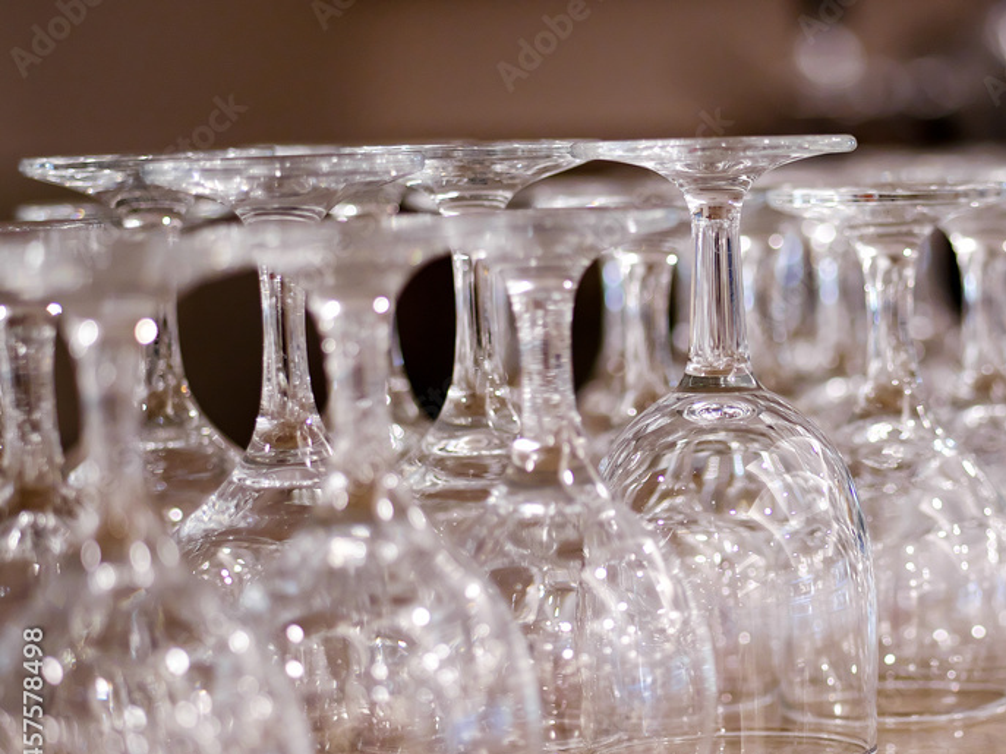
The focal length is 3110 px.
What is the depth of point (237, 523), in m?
0.865
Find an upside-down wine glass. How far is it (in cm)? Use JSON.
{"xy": [391, 592], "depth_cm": 80.3}
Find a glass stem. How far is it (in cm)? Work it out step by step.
Pixel: (112, 432)
Opposite edges: (100, 309), (126, 561)
Size in the image = √((126 - 100)² + (561 - 309)²) = 253 px
Real size ≈ 6.2 cm
Depth = focal length · real size / size in the image = 3110 · 6.2 / 253 = 76.2 cm
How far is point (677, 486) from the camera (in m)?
0.907
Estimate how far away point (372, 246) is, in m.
0.768
